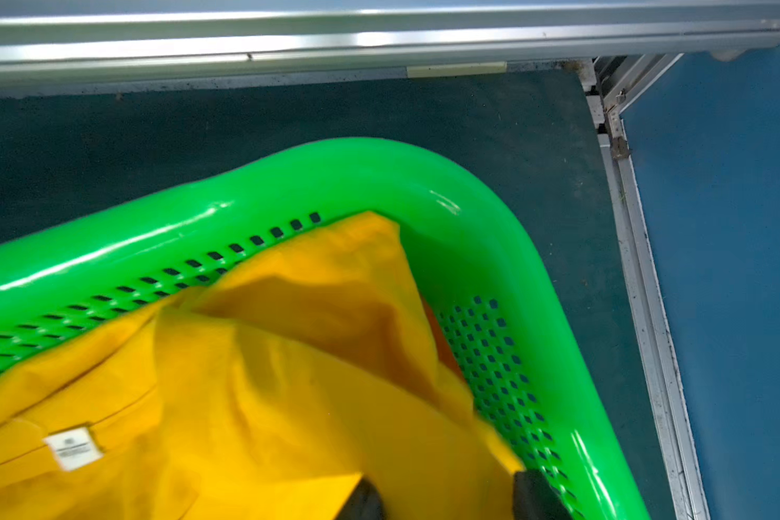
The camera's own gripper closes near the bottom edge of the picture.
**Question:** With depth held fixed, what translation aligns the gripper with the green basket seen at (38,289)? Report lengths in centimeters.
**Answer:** 13.8cm left and 3.9cm up, roughly.

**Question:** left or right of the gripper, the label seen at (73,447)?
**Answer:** The answer is left.

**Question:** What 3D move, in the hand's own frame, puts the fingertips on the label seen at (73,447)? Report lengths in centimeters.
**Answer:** You'd move 15.9cm left, 3.1cm down and 4.7cm forward.

